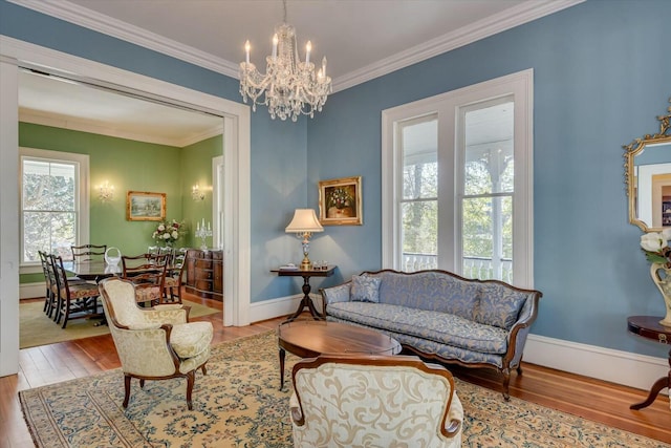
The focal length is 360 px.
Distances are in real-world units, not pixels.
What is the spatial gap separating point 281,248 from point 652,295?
422cm

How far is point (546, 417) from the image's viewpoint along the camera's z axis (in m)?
2.45

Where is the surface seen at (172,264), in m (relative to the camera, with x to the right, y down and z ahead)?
(-2.64, 0.66, 5.76)

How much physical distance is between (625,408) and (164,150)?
8.70 m

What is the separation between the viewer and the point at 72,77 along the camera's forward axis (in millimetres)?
3486

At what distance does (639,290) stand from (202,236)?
7.00 meters

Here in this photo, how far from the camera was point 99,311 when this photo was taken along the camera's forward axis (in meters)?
5.54

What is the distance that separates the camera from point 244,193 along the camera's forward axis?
4.83m

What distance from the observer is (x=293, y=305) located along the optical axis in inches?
218

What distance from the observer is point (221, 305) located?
617 cm

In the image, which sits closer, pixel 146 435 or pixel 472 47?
pixel 146 435

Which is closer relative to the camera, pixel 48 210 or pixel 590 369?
pixel 590 369

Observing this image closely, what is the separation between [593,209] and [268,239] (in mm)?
3874

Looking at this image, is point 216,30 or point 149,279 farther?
point 149,279

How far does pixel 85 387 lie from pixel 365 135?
406 centimetres

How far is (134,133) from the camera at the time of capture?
759 cm

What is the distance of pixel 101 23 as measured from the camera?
3.53 meters

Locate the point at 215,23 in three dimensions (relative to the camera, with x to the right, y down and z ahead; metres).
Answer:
(-1.23, -2.05, 3.64)

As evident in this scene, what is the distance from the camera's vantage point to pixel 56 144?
6.67 m

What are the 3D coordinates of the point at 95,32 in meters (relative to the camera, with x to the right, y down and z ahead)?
(-2.39, -1.92, 3.55)

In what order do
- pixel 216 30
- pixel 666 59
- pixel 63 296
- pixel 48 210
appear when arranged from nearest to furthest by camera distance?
pixel 666 59 → pixel 216 30 → pixel 63 296 → pixel 48 210

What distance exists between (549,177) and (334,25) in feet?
8.60

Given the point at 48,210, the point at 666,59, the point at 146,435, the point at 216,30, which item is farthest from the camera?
the point at 48,210
